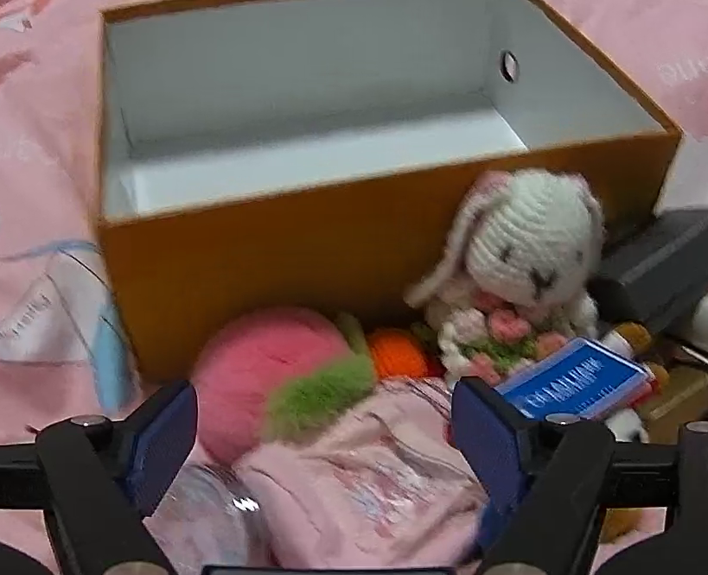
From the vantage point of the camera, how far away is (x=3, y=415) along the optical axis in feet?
0.869

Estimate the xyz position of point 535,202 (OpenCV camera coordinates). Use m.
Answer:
(0.076, -0.035, 0.260)

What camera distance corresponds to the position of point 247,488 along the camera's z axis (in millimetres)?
256

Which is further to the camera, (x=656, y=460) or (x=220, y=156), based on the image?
(x=220, y=156)

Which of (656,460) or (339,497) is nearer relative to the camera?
(656,460)

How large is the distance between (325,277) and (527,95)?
25.0 centimetres

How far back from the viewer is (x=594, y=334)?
0.928 ft

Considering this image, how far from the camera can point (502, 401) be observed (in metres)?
0.117

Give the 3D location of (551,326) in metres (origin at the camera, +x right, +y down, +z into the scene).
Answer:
(0.087, 0.018, 0.275)

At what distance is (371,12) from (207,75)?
0.408 feet

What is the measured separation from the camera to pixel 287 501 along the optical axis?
24.6cm

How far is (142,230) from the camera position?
244 mm

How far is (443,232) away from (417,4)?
221 millimetres

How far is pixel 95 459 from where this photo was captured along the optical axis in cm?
8.5

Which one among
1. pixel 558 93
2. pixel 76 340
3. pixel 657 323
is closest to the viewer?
pixel 657 323

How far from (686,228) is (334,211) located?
174 mm

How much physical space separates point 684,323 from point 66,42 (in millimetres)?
518

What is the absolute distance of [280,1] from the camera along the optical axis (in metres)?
0.399

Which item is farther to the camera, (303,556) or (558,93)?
(558,93)

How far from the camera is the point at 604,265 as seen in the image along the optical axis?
0.305 metres

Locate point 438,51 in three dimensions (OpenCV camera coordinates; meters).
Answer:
(0.066, -0.180, 0.466)

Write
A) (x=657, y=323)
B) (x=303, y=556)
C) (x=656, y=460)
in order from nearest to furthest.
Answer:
(x=656, y=460), (x=303, y=556), (x=657, y=323)

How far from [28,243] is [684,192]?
0.409 metres
